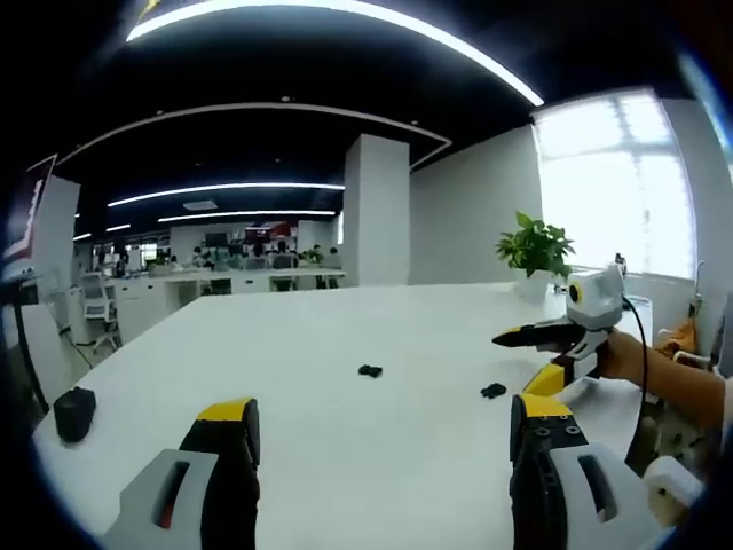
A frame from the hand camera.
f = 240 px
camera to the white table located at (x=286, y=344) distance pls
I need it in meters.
0.39
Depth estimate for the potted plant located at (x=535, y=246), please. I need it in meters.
0.83
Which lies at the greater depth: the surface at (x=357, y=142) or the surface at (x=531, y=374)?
surface at (x=357, y=142)
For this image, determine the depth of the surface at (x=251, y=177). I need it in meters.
3.87
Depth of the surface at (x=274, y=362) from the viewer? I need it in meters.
0.32
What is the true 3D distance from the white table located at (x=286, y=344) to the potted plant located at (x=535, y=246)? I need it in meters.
0.95
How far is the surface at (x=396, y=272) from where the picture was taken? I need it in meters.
3.21
